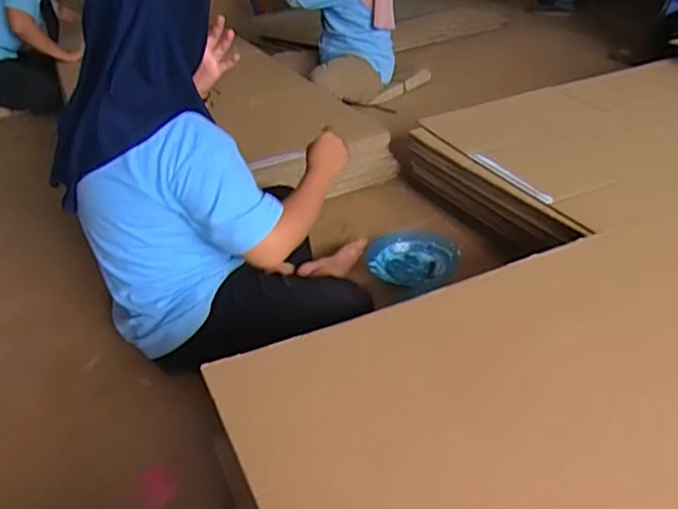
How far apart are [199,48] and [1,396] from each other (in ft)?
2.33

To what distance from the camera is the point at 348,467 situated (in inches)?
25.97

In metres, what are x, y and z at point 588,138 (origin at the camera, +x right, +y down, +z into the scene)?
(0.649, -0.302, 1.535)

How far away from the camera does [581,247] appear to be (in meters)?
0.97

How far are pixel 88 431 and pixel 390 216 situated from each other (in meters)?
0.89

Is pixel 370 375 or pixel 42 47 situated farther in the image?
pixel 42 47

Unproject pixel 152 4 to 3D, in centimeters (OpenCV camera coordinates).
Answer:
(-28.2, -38.0, 89.5)

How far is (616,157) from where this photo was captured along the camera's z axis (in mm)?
1460

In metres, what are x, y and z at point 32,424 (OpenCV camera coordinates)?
(-0.529, 0.293, 1.019)

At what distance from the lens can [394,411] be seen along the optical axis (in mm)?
716

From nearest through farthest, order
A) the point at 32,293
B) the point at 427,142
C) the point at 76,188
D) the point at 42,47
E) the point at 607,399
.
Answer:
the point at 607,399, the point at 76,188, the point at 32,293, the point at 427,142, the point at 42,47

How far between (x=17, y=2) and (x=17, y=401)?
1.80m

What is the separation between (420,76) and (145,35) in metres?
1.51

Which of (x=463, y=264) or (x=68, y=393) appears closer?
(x=68, y=393)

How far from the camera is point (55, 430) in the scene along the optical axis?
1.01 m

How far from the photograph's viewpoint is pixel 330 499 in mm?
625

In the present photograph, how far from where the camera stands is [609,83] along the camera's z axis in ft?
5.41

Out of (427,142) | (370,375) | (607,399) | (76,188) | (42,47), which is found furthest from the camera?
(42,47)

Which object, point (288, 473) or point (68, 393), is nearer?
point (288, 473)

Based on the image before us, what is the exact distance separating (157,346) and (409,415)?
0.56 metres

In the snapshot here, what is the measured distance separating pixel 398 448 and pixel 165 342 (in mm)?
545

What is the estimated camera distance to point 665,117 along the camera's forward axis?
1.52 metres

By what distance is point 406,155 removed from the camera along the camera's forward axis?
63.18 inches
